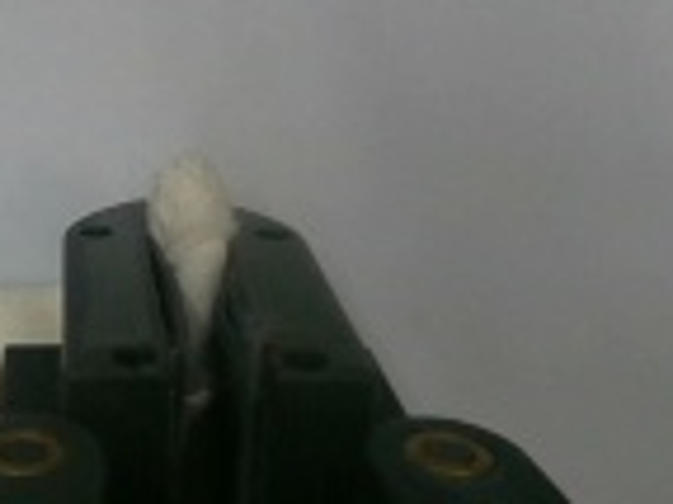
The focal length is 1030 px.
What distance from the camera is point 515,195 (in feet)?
0.41

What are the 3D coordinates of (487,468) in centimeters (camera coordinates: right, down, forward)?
(1.0, 1.5, 7.4)

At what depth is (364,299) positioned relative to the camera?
118 millimetres

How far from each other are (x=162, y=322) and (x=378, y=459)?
21 mm

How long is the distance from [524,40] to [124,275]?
6.7 centimetres

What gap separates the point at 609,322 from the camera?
0.12 m

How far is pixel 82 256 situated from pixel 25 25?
0.05 m

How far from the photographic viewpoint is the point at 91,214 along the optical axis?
0.387ft

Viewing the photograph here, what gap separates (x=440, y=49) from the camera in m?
0.13

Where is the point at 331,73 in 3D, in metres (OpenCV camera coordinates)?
(-0.001, -0.022, 0.128)

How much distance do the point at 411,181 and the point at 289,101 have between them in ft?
0.06

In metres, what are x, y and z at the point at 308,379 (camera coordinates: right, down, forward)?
(-0.002, 0.009, 0.077)

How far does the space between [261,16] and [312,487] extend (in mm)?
69

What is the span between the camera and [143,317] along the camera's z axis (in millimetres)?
83

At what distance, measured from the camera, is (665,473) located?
11.8 cm

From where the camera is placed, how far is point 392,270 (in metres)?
0.12

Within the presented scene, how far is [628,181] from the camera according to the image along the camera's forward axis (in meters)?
0.13
